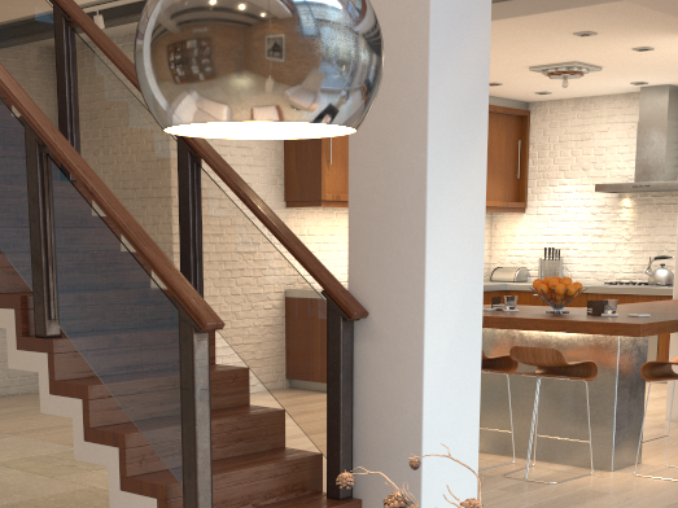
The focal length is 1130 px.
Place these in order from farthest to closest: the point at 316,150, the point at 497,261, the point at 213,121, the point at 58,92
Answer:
the point at 497,261, the point at 316,150, the point at 58,92, the point at 213,121

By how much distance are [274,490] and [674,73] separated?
6.92 m

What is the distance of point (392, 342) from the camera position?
5108 millimetres

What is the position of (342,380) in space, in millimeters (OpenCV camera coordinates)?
(19, 577, 5195)

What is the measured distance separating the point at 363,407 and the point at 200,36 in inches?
156

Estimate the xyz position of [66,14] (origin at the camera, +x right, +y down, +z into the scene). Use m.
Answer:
(-1.48, -1.27, 6.48)

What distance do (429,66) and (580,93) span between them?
7402 millimetres

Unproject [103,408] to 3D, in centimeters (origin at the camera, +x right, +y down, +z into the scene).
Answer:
(-106, 69, 502)

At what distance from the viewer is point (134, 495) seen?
15.7ft

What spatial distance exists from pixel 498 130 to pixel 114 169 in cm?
679

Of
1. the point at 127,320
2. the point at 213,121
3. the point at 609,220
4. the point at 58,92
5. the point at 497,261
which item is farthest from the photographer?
the point at 497,261

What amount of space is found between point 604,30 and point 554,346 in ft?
8.77

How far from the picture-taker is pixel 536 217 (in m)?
12.6

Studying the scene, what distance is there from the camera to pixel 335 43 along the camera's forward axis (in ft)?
4.60

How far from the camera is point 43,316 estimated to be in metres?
5.19

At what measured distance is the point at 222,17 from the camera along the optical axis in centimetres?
138

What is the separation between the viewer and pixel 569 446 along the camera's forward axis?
6.87 metres

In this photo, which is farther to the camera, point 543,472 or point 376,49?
point 543,472

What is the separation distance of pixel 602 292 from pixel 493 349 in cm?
448

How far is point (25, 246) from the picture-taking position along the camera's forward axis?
17.5 ft

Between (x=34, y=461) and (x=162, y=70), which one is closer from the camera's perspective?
(x=162, y=70)

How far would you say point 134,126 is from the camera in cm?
618

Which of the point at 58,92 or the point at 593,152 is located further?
the point at 593,152
